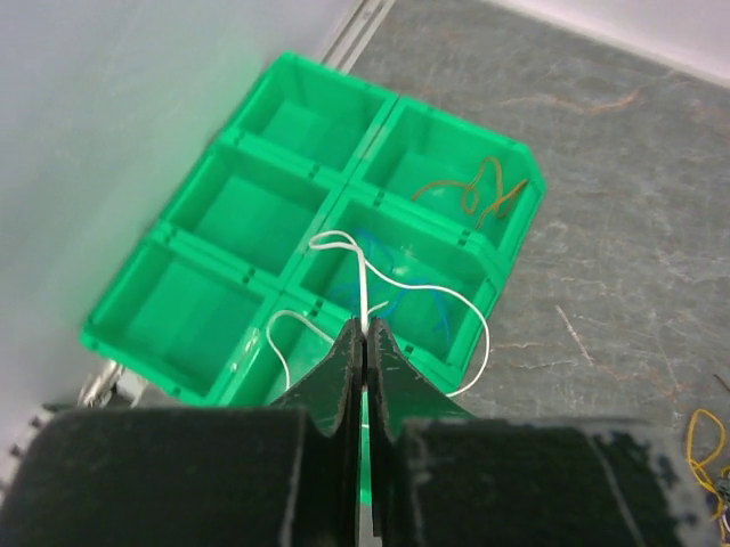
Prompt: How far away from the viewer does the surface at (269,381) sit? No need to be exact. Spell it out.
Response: Forty-four centimetres.

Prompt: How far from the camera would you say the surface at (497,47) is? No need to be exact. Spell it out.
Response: Fifty-eight centimetres.

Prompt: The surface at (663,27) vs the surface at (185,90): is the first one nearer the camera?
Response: No.

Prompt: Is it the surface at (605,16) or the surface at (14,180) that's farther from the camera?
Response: The surface at (605,16).

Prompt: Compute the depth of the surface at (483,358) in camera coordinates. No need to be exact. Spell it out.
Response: Forty-six centimetres.

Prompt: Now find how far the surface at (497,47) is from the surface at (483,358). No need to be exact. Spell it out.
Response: Forty-one centimetres.

